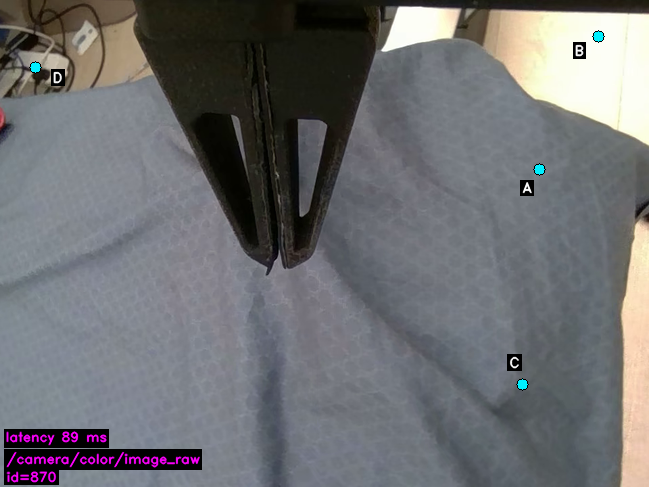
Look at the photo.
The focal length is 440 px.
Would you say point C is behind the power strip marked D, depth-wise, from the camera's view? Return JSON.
{"result": false}
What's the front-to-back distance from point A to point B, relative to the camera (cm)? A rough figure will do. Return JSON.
{"result_cm": 50}
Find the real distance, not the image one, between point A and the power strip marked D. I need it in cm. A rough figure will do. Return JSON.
{"result_cm": 136}
